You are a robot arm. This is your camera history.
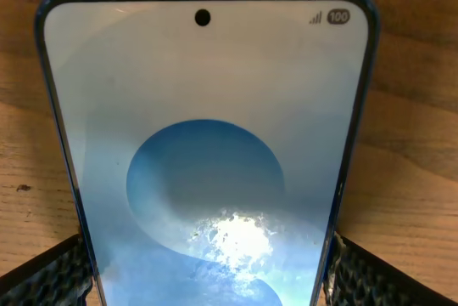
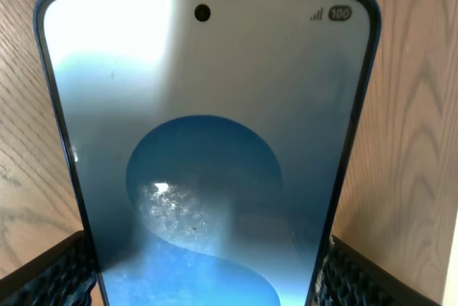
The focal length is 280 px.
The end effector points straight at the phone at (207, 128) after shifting 0.001 metres right and 0.047 metres up.
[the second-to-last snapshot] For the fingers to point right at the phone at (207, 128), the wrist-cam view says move up.
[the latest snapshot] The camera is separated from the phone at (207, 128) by 0.070 metres.
